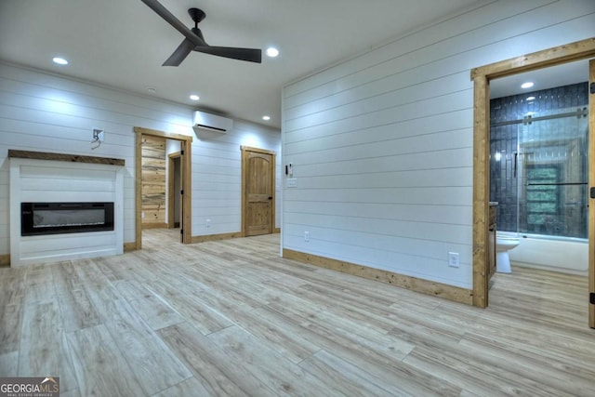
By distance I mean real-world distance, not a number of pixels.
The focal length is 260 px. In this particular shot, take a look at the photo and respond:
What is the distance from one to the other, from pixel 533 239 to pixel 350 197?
2.83 m

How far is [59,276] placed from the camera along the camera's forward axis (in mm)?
3115

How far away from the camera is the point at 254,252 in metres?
4.51

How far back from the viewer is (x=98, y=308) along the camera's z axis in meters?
2.24

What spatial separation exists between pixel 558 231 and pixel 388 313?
3443 mm

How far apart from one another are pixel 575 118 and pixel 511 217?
1595 millimetres

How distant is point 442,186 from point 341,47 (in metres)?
2.01

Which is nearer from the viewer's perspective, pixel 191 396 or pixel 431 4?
pixel 191 396

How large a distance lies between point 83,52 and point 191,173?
96.5 inches

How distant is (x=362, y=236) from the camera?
10.5 ft

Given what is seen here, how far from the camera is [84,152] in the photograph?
4125mm

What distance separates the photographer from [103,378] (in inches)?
54.2

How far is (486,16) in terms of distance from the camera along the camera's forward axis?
235 cm

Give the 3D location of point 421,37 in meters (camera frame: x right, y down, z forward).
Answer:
(1.29, -1.68, 2.74)

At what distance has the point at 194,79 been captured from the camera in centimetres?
405

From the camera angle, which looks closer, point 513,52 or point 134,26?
point 513,52

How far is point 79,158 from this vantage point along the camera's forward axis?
397cm

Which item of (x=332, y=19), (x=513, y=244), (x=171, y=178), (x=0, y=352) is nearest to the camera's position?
(x=0, y=352)

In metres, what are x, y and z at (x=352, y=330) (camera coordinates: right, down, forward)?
(0.40, 0.95, 1.90)

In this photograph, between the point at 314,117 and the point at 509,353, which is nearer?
the point at 509,353

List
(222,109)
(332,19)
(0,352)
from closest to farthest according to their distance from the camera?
(0,352) → (332,19) → (222,109)

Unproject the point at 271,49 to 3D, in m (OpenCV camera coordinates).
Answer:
(-0.31, -1.83, 3.22)

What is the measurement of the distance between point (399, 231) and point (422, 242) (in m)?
0.26
